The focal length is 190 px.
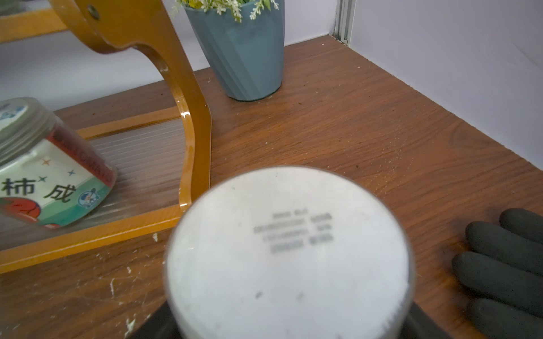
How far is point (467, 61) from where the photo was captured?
284 mm

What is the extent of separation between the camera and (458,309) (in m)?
0.14

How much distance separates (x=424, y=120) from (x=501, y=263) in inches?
7.37

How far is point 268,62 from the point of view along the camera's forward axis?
280 millimetres

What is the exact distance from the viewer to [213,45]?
0.25 meters

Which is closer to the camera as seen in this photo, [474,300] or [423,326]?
[423,326]

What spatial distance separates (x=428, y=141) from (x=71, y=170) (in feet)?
1.26

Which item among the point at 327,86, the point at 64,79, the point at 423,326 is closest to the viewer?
the point at 423,326

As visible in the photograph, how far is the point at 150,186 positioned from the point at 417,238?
29.0cm

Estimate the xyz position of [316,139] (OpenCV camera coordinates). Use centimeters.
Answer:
(5.1, -4.0, 25.9)

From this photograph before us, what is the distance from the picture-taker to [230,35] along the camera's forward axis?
237mm

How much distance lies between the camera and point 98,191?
0.651 ft

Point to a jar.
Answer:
(287, 255)

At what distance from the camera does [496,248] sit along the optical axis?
137 millimetres

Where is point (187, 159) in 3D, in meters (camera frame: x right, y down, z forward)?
(-0.094, -0.011, 0.193)

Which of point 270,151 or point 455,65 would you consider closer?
point 270,151

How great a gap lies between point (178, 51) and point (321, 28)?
0.42 metres

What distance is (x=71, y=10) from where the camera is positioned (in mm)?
95
